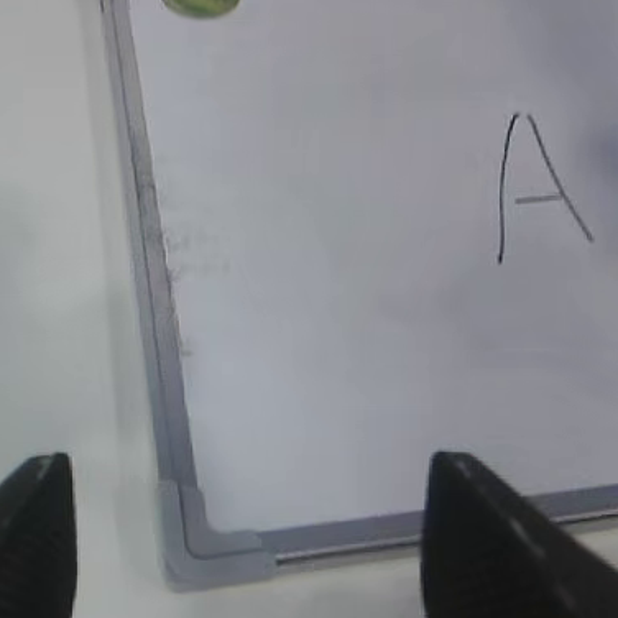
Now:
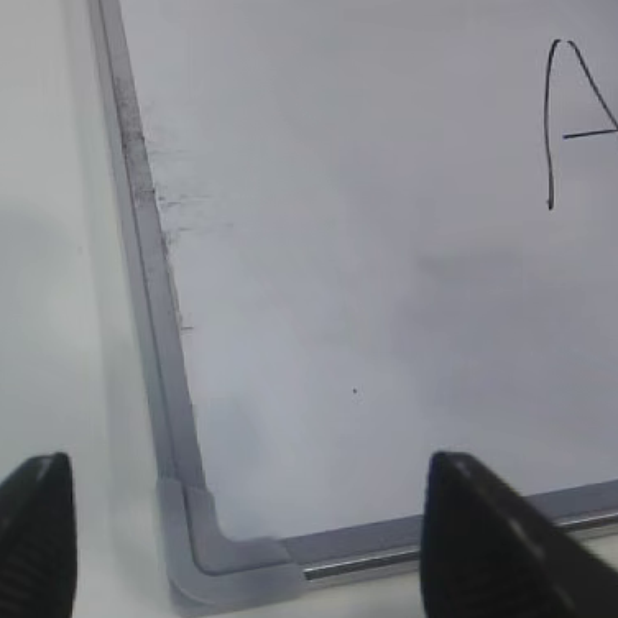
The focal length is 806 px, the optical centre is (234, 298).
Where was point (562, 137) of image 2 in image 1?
[515, 201]
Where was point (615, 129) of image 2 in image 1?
[561, 195]
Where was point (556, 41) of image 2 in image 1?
[515, 116]
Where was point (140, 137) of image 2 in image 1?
[151, 186]
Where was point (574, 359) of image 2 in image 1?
[511, 392]
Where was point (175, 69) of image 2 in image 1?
[184, 126]
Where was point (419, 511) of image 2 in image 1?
[374, 514]
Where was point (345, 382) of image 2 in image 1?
[318, 403]
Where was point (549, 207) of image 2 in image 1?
[499, 260]
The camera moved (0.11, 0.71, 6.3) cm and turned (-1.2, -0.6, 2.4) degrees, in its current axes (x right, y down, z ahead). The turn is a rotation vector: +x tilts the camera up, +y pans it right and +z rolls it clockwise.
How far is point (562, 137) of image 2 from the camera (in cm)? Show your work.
Match in image 1: (515, 201)
Lens distortion: small
Corrected for the turn = (515, 201) rotated by (1.2, 0.6, -2.4) degrees = (521, 171)
Parallax in x = 521 − 562 = -41 px
Pixels from centre = 521 − 234 = 287 px
Depth = (focal length × move right − pixels from centre × move ahead) ÷ parallax = (806 × 0.11 − 287 × 6.3) ÷ (-41) = (88.66 − 1808.1) ÷ (-41) = -1719.44 ÷ (-41) = 41.9 cm
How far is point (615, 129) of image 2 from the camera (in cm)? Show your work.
Match in image 1: (561, 195)
Lens distortion: small
Corrected for the turn = (561, 195) rotated by (1.2, 0.6, -2.4) degrees = (567, 163)
Parallax in x = 567 − 615 = -48 px
Pixels from centre = 567 − 234 = 333 px
Depth = (focal length × move right − pixels from centre × move ahead) ÷ parallax = (806 × 0.11 − 333 × 6.3) ÷ (-48) = (88.66 − 2097.9) ÷ (-48) = -2009.24 ÷ (-48) = 41.9 cm
